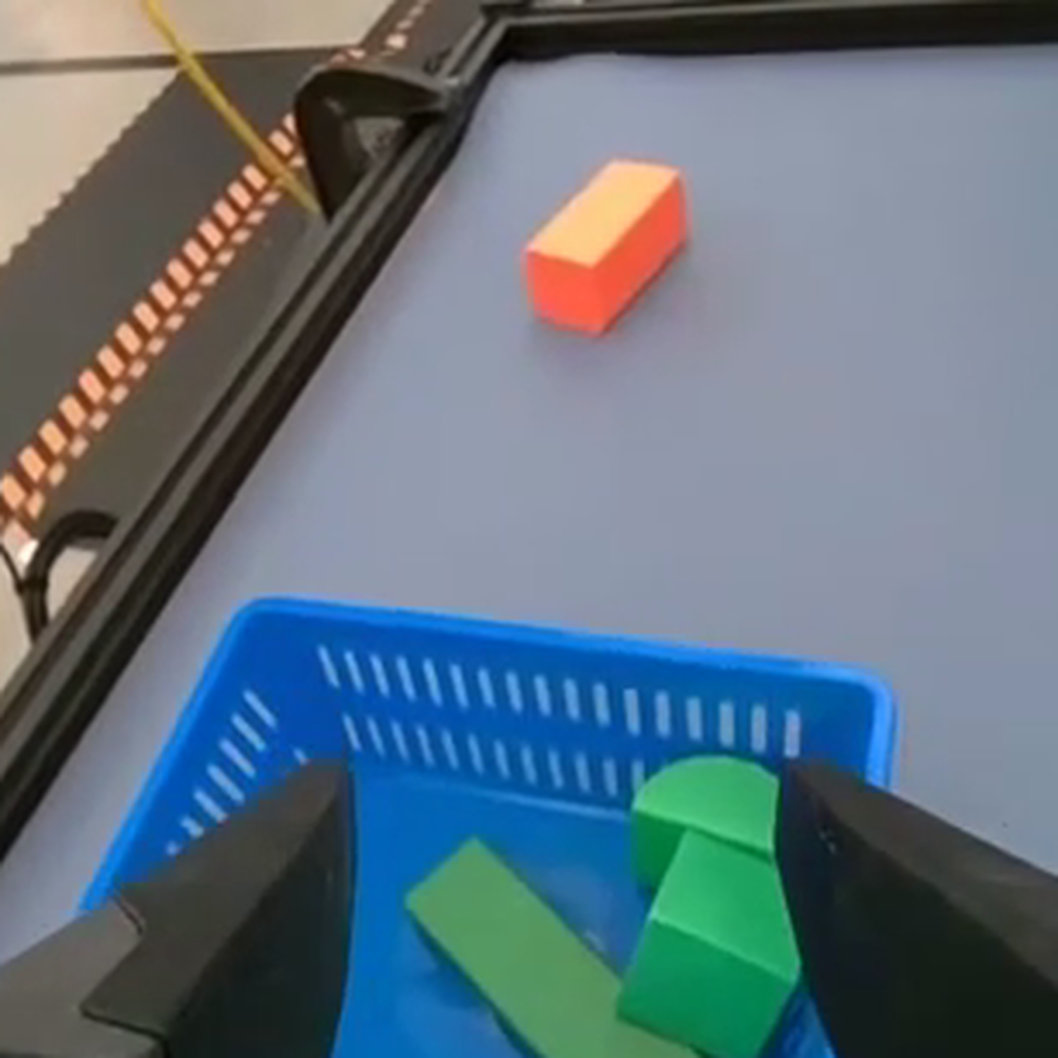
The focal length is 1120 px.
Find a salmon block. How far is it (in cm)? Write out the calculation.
Pixel: (615, 229)
Edge pixels: (538, 314), (677, 175)
Apparent span = sqrt((677 - 538)^2 + (314 - 175)^2) = 197 px
Real span: about 6.9 cm
Distance = focal length * real span / apparent span = 1120 * 6.9 / 197 = 39.2 cm
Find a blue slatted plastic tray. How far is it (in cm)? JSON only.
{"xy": [501, 725], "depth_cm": 27.4}
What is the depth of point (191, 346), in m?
2.004
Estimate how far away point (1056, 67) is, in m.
0.438
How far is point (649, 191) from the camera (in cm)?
39.6
